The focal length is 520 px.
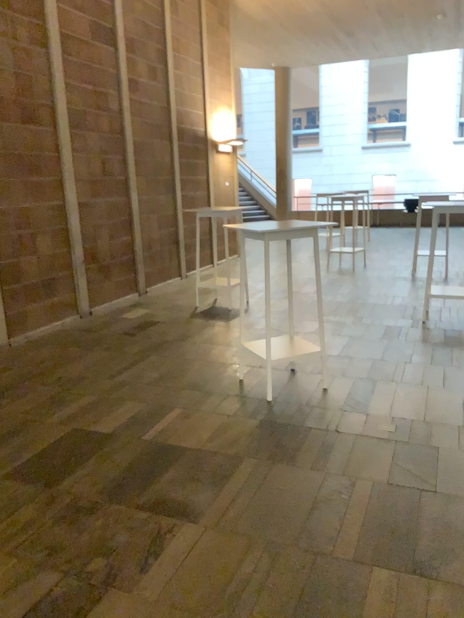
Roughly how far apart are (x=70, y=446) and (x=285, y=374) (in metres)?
1.67

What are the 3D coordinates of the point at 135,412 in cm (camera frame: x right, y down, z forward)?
(-65, 70, 344)

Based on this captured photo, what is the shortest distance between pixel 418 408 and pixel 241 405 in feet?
3.76

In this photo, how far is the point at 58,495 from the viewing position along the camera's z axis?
2559 mm

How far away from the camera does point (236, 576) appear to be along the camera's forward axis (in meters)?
1.98

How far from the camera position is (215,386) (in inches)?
150

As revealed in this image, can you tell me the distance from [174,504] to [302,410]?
121 centimetres

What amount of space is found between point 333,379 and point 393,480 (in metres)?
1.35

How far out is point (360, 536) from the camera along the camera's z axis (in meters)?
2.17

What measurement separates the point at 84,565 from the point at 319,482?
115 cm

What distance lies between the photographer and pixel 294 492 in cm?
250

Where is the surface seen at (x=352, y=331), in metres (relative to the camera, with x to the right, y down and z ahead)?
(1.14, 0.22, 4.89)

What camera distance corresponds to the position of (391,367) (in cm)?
407

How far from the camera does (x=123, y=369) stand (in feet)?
13.8

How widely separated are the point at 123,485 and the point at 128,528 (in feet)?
1.15

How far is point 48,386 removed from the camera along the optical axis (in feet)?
12.8

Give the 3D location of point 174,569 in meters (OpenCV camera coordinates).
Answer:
(-0.23, 1.03, 2.04)

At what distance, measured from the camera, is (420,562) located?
2.01 meters
